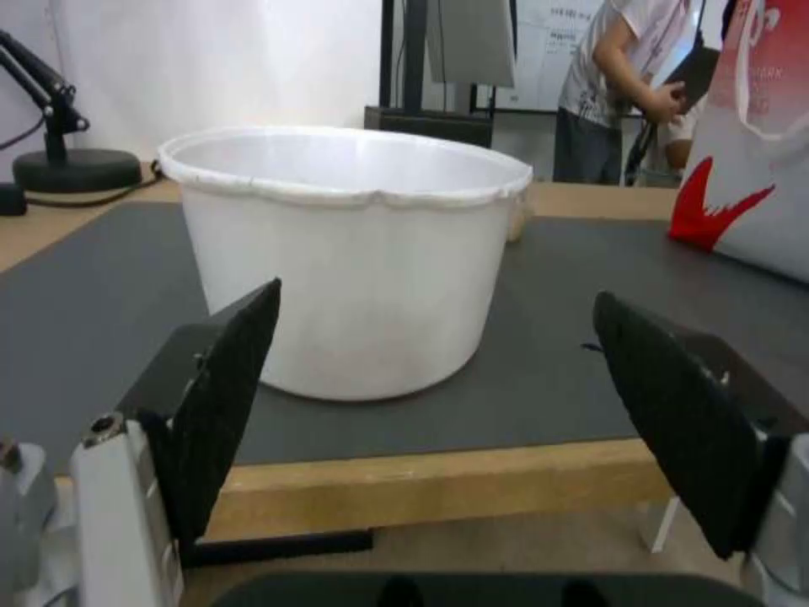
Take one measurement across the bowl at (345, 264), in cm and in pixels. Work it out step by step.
Real size ≈ 17.2 cm
Edges: (193, 253), (497, 276)
Size in pixels = √((497 − 193)² + (276 − 253)²) = 305 px
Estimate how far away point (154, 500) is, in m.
0.074
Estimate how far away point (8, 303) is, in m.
0.284
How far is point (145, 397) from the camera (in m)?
0.080
